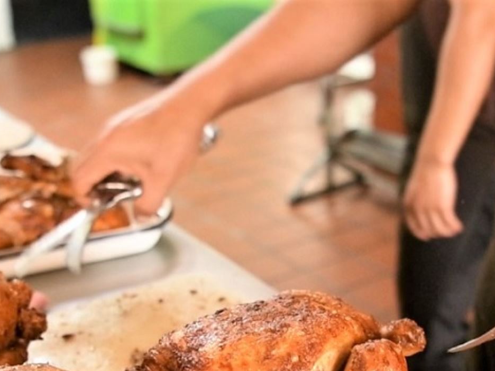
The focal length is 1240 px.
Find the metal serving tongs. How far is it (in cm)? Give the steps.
Position in the image: (90, 213)
Edges: (15, 272), (213, 123)
Span in the image = sqrt((213 - 15)^2 + (272 - 123)^2) = 248 px
Physical span: about 23.9 cm
Distance = focal length * physical span / span in the image = 1240 * 23.9 / 248 = 119.5 cm
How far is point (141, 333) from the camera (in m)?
1.100
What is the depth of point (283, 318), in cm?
88.4
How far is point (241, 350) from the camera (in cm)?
86.6
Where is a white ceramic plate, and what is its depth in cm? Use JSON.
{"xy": [96, 250], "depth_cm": 121.1}
